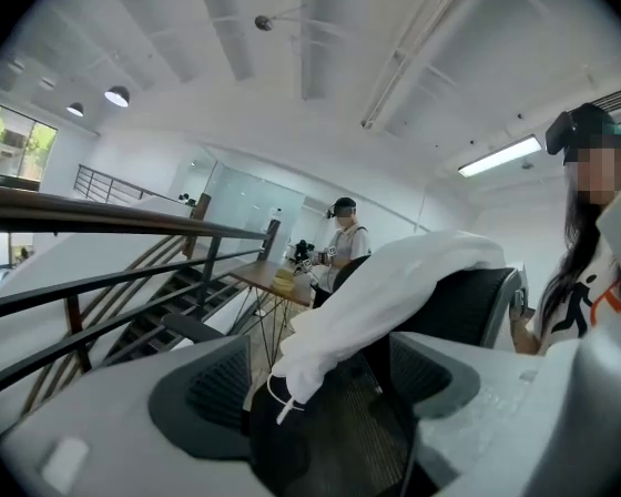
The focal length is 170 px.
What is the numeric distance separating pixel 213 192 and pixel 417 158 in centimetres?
495.8

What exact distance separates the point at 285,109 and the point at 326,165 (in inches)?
52.81

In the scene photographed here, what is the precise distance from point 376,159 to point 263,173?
285.0 cm

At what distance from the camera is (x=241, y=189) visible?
4249 mm

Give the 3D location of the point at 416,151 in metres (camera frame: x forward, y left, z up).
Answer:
(2.545, -1.946, 1.833)

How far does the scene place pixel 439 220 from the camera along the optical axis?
2.647m

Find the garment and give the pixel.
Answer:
(385,291)

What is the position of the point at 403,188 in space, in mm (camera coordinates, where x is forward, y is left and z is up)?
(2612, -1611, 1075)

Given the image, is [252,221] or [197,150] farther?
[252,221]

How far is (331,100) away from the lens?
2.380 meters

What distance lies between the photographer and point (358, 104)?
2.231m

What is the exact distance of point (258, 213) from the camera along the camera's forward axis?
14.186 feet

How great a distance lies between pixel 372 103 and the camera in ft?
6.323

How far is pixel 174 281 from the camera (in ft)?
7.204

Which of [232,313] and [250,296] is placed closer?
[232,313]

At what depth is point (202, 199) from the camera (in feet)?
8.256

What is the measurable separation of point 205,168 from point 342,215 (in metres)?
4.493

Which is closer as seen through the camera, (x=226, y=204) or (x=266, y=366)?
(x=266, y=366)
